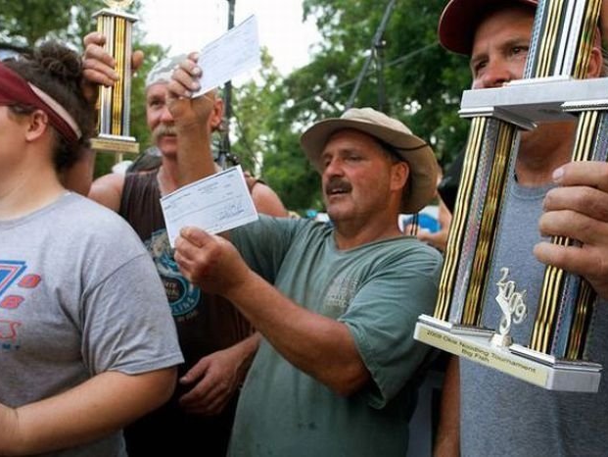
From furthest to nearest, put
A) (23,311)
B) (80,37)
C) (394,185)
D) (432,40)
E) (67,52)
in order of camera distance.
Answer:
(432,40) > (80,37) > (394,185) > (67,52) > (23,311)

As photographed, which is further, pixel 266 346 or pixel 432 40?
pixel 432 40

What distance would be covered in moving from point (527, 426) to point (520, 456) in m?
0.07

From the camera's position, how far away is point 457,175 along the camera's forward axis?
434cm

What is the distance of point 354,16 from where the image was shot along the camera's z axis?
2454 cm

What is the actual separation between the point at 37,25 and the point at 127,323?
1144cm

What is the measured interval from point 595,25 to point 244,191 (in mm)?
934

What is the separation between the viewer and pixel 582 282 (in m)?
1.11

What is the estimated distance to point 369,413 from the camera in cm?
210

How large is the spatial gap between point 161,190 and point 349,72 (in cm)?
2351

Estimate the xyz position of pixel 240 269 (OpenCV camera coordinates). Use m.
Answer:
(-0.17, 0.11, 1.90)

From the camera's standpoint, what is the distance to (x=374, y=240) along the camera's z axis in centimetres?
243

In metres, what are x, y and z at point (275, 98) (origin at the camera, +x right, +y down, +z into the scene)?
(-1.21, -5.53, 30.31)

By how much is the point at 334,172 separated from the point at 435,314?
4.31 ft

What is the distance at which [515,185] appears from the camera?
1.65 metres

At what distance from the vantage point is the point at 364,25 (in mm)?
20758

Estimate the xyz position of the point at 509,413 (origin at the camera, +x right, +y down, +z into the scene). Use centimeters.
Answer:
(44, 39, 152)

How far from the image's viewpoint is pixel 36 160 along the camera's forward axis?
198 cm

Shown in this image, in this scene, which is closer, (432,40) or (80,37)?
(80,37)

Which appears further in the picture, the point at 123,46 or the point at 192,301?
the point at 192,301

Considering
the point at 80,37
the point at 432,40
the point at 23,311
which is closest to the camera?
the point at 23,311

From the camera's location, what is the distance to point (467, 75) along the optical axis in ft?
46.6

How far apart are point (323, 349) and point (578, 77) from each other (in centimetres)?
104
